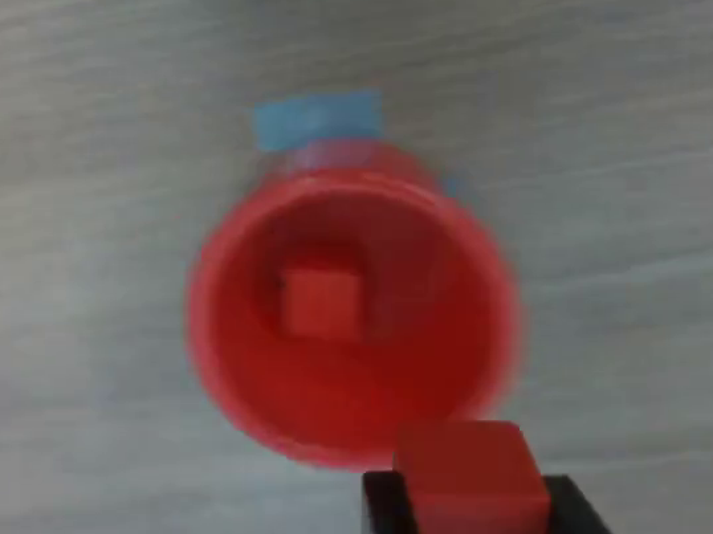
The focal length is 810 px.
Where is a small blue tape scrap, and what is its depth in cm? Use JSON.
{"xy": [288, 123], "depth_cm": 28.6}
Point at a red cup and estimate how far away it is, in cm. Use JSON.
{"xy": [353, 300], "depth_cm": 27.5}
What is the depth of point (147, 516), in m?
0.350
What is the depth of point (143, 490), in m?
0.345
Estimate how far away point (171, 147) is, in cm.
29.0
